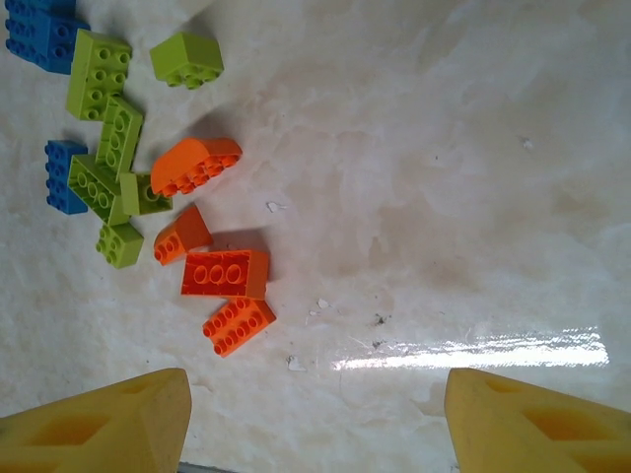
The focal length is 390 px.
Operator: Does the table at (443, 197) fall at a range of less than 400 millimeters from the camera?
Robot: yes
Operator: Please compare point (89, 304) and point (209, 136) and say which is nearer to the camera.
Robot: point (209, 136)
Operator: Roughly how far is the table at (443, 197) from point (312, 109) in the actual scene?
Robot: ~94 millimeters
Operator: Farther one, point (256, 455) or point (396, 364)?
Robot: point (256, 455)
Operator: distance camera point (490, 28)
Robot: ~179 millimeters
Operator: In three-dimensional space, how far apart are point (256, 455) and point (89, 304)?
Robot: ~241 millimeters
Operator: For point (312, 109) and point (96, 329), which is farther from the camera?
Robot: point (96, 329)
Operator: In the actual world, point (490, 28) is how far from point (209, 136)?
Robot: ~189 millimeters
